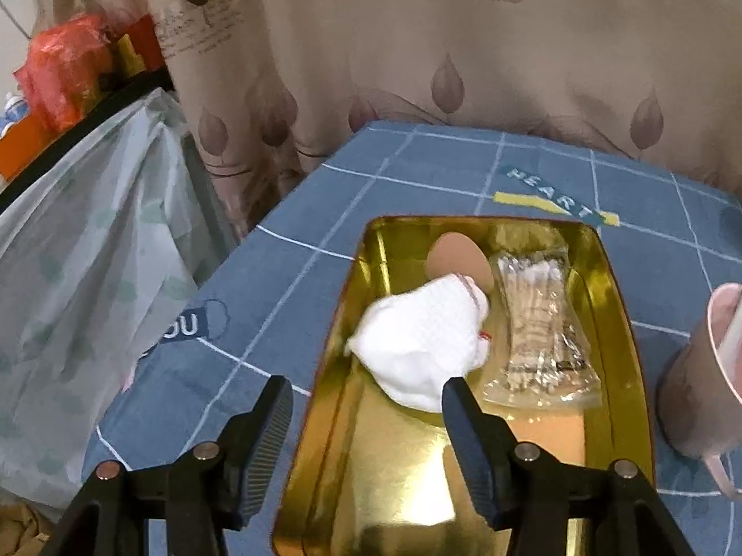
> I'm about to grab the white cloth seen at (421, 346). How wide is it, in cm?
around 8.3 cm
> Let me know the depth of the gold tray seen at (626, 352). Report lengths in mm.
around 155 mm
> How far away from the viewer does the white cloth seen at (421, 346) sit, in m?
around 0.195 m
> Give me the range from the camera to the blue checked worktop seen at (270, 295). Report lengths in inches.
around 11.4 in
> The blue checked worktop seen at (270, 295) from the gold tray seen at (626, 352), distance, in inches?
around 10.5 in
